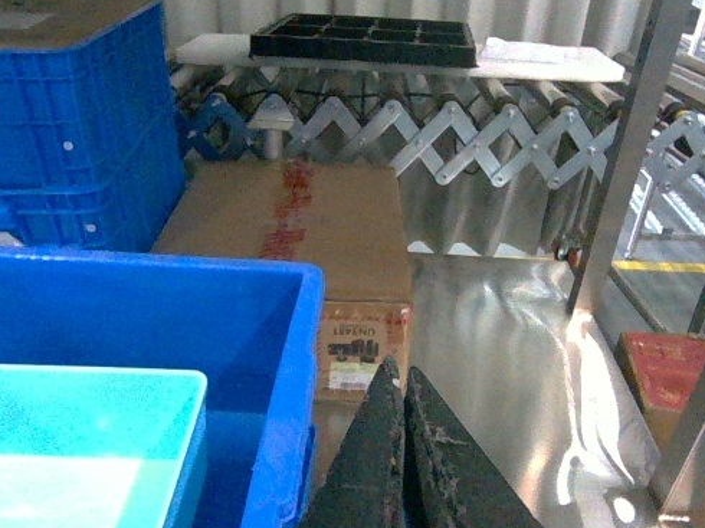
Q: For this image, determine the depth of the taped brown carton seen at (292, 233). Report lengths in centimetres.
A: ~86 cm
Q: What is the range offset of point (704, 59) behind point (160, 43), in centimetres?
A: ~63 cm
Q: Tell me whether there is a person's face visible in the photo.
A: No, there is no person's face visible in the photo.
Q: What's the depth of the red-topped carton seen at (674, 377) in this frame, in centimetres?
A: ~99 cm
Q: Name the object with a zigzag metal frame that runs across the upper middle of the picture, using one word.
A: Conveyor
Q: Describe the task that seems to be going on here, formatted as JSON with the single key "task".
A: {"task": "handling or sorting boxes and bins at a packing station"}
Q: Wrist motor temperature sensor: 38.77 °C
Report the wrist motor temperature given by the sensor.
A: 38.77 °C
Q: How far apart, point to point, are the expanding roller conveyor seen at (478, 133) and point (276, 153), in centimetres?
A: ~38 cm
